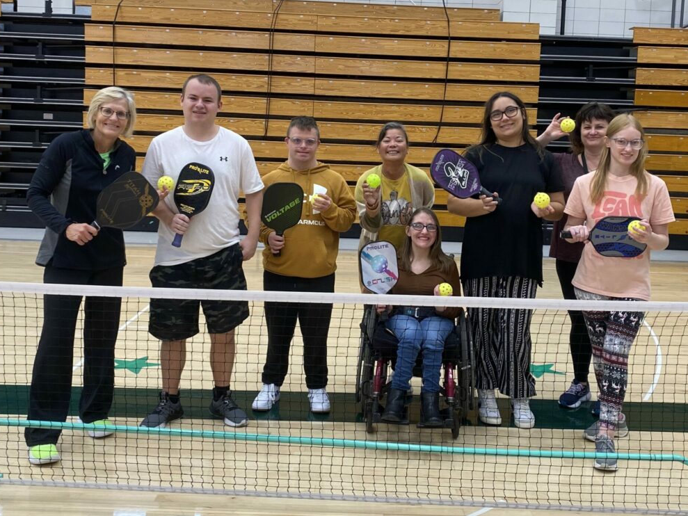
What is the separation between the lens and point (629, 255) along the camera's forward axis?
3426mm

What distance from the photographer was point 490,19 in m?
11.9

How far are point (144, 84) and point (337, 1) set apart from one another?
11.6 feet

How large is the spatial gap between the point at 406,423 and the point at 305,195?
1.37 metres

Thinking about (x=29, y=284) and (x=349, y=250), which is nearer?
(x=29, y=284)

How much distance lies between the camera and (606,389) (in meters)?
3.59

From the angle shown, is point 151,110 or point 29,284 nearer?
point 29,284

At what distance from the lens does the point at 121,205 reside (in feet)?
10.6

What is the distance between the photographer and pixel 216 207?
142 inches

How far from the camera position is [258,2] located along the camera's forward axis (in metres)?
11.7

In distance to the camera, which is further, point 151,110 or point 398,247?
point 151,110

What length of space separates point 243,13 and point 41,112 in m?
3.80

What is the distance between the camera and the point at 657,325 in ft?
22.0

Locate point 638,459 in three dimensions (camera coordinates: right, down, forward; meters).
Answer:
(1.35, 0.93, 3.20)

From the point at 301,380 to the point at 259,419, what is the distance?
53 centimetres

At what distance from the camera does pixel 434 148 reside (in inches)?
458

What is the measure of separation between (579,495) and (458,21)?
31.9ft

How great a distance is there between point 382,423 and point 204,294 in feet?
4.76

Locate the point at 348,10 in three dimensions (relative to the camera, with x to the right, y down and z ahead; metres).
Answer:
(0.08, -4.20, 11.83)

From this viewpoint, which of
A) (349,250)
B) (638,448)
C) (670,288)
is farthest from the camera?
(349,250)

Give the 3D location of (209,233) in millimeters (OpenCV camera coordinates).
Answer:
(-696, -127, 3609)

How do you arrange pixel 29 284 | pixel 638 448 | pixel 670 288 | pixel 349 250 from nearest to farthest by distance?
pixel 29 284
pixel 638 448
pixel 670 288
pixel 349 250

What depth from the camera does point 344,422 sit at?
12.8 ft
